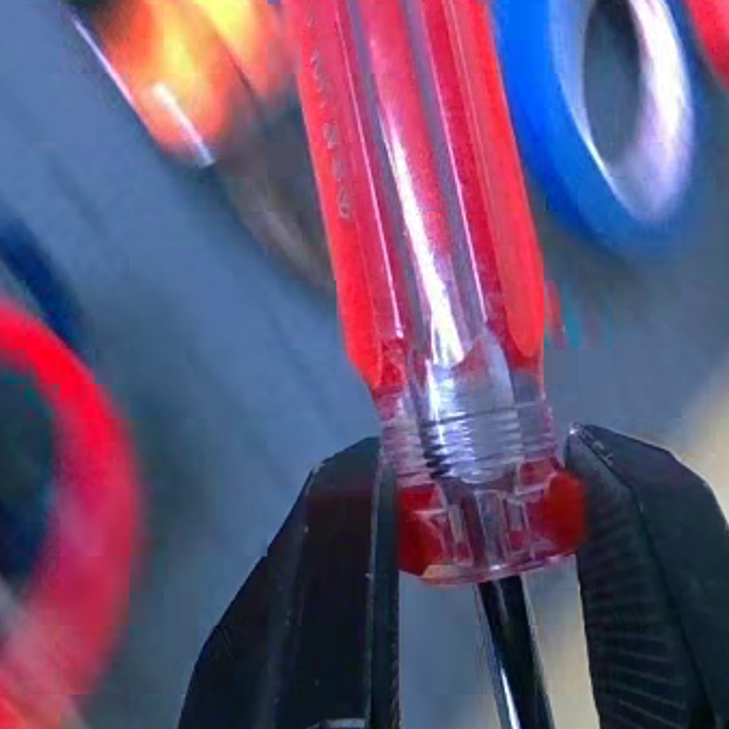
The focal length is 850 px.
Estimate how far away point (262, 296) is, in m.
0.257
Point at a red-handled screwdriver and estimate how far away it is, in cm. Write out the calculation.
Pixel: (413, 145)
Edges: (373, 393), (540, 361)
Size in the image = √((540 − 373)² + (393 − 361)²) = 170 px
Real size ≈ 2.0 cm
Distance from the camera = focal length × real size ÷ size in the image = 850 × 2.0 ÷ 170 = 10.0 cm
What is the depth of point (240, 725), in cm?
6.1
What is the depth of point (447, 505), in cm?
9.5
